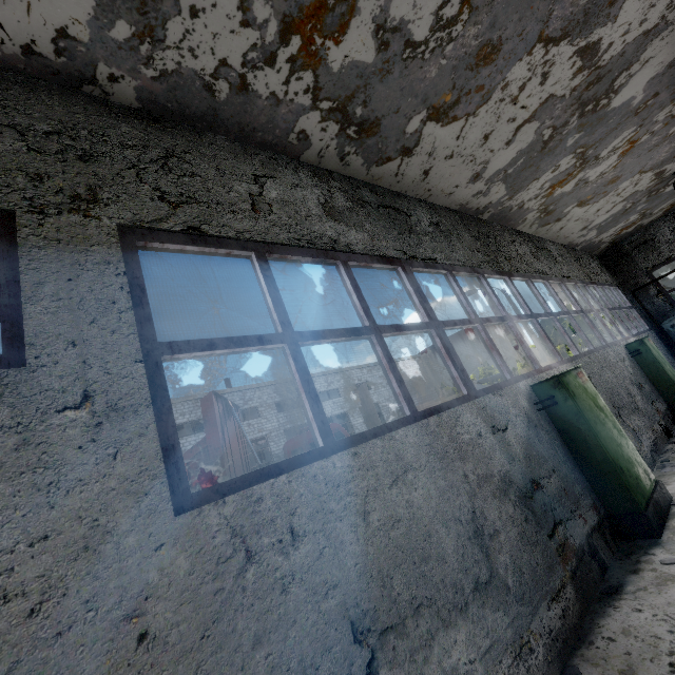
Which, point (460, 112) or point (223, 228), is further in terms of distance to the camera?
point (460, 112)

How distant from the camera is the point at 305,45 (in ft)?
12.9

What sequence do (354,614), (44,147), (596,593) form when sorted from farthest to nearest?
(596,593), (44,147), (354,614)

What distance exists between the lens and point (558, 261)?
11672 millimetres

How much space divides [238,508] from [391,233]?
15.9ft

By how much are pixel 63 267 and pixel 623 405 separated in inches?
418

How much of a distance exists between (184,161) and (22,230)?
6.21 feet

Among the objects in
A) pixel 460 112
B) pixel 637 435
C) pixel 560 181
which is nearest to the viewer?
pixel 460 112

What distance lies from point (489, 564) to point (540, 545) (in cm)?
102

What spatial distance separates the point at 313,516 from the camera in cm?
267

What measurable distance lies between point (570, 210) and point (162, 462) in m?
13.2

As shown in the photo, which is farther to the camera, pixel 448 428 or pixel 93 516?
pixel 448 428

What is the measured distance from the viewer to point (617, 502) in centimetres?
502

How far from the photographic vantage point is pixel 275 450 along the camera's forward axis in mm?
27625

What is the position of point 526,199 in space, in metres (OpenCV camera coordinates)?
(5.16, -3.75, 9.20)

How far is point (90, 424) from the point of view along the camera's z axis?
7.13ft

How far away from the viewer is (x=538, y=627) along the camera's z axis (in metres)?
3.36

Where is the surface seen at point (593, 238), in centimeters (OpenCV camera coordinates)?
(1092, -421, 1441)

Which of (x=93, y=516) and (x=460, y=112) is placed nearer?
(x=93, y=516)

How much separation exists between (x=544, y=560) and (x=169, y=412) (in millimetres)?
4369

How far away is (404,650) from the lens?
2549 mm

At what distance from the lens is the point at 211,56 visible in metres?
3.69

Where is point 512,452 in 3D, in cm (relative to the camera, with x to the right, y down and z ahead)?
(236, 156, 457)
